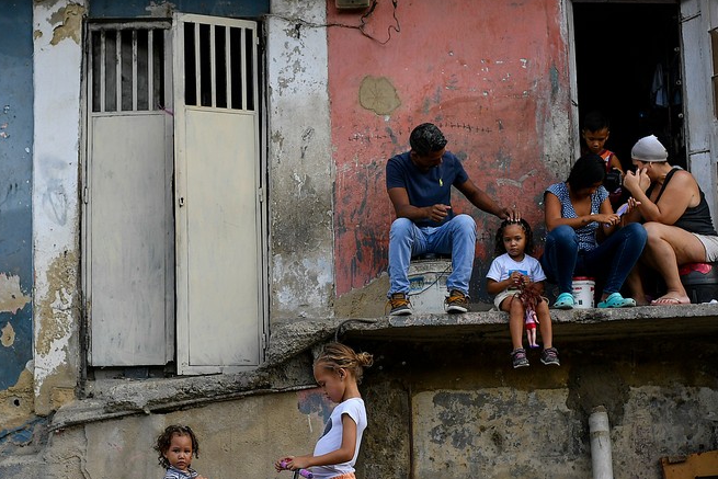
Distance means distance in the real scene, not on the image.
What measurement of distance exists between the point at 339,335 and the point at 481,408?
3.84 feet

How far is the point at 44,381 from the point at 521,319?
123 inches

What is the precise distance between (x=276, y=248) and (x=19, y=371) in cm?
188

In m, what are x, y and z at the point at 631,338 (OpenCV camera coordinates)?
(1.80, 0.65, 8.29)

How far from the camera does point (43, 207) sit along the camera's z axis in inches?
326

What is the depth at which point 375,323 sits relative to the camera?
7584 millimetres

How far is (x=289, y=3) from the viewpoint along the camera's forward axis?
8505 millimetres

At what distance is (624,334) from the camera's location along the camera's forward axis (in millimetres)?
8184

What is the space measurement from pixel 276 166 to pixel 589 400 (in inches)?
102

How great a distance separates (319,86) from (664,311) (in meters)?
2.71

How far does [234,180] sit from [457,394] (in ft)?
6.74

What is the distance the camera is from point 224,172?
8330 mm

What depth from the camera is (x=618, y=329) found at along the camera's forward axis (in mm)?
7925

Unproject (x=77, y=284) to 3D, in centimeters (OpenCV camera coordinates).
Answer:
(-186, 30, 822)

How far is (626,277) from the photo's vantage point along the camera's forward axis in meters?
7.88

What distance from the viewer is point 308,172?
8.33 metres

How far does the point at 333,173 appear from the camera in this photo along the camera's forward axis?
27.4 feet

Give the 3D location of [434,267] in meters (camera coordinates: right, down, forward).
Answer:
(0.46, 0.18, 7.72)
